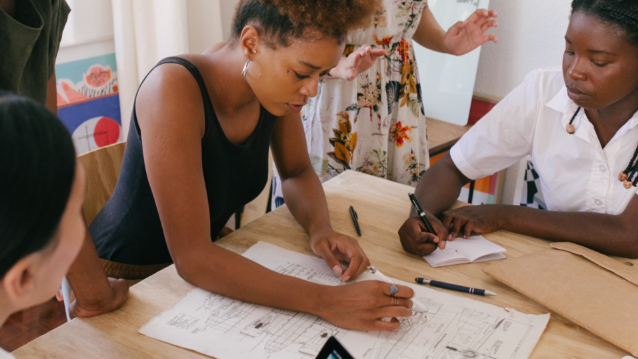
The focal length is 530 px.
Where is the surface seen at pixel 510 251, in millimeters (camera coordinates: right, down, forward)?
(442, 165, 1219)

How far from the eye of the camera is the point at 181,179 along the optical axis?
101 centimetres

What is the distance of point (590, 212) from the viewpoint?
1305mm

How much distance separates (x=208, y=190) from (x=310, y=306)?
44 cm

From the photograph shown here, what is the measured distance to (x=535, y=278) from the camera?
1.04 meters

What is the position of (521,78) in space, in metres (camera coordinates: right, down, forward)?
(0.98, -0.49, 2.56)

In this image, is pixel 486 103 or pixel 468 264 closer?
pixel 468 264

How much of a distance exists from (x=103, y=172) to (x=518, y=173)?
1907 mm

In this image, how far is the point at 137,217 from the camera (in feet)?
4.08

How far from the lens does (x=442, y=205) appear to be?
138cm

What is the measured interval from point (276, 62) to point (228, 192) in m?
0.39

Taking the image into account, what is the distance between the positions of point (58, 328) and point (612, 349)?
0.94 m

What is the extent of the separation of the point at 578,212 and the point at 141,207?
1.07 m

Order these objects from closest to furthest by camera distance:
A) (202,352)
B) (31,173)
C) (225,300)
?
(31,173) → (202,352) → (225,300)

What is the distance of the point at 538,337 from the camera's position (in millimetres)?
920

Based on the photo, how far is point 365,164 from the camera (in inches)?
74.0

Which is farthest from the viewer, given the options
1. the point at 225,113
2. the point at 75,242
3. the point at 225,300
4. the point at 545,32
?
the point at 545,32

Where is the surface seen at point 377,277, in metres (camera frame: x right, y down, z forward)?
(0.12, 0.20, 1.08)

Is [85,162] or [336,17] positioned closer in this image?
[336,17]

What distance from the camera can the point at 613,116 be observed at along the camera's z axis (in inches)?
52.4

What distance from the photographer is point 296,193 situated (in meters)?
1.35

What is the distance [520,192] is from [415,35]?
980mm

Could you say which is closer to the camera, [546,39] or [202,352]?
[202,352]
